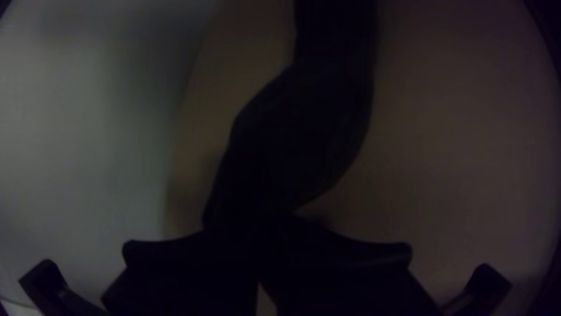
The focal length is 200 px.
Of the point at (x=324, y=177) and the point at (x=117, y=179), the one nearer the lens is the point at (x=324, y=177).
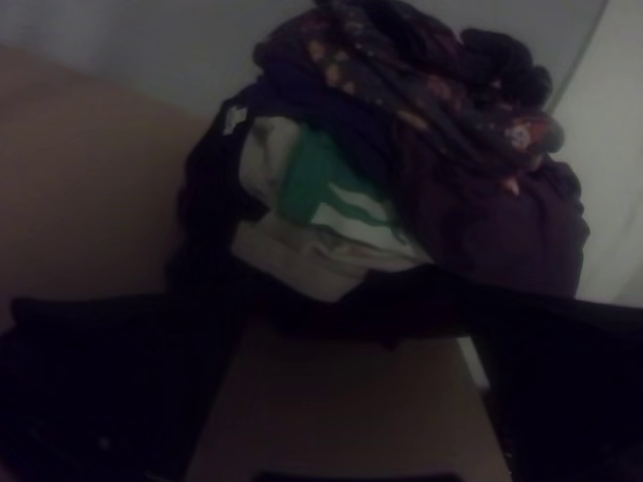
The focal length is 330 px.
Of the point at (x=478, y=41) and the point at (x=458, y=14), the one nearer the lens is the point at (x=478, y=41).
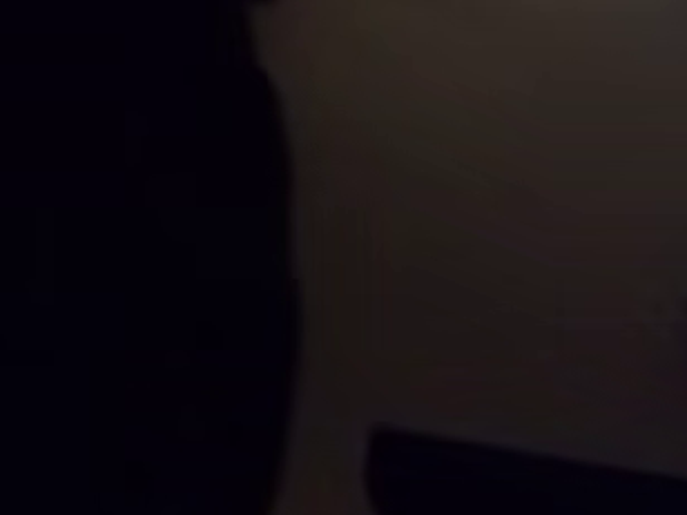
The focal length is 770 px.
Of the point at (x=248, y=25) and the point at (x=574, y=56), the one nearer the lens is the point at (x=248, y=25).
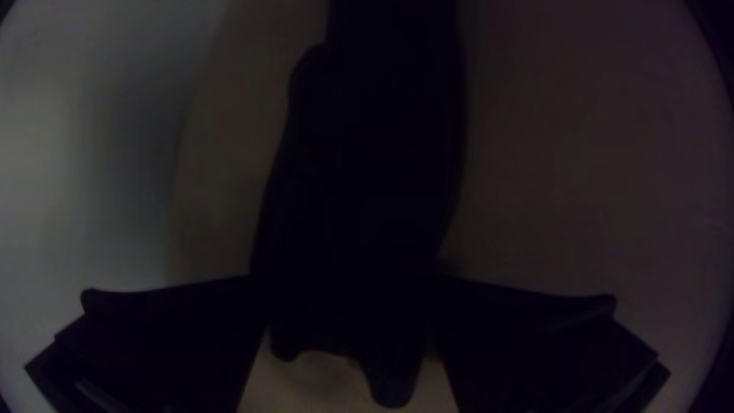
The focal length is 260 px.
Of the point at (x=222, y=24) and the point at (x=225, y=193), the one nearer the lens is the point at (x=225, y=193).
